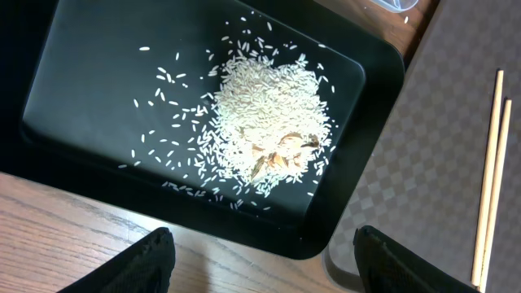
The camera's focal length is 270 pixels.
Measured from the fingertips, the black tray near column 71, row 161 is 0.19 meters away.
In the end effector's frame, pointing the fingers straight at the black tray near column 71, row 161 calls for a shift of 0.15 meters to the left and 0.03 meters down.
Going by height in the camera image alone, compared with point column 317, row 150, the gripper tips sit lower.
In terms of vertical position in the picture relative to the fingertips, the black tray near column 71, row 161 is further up.
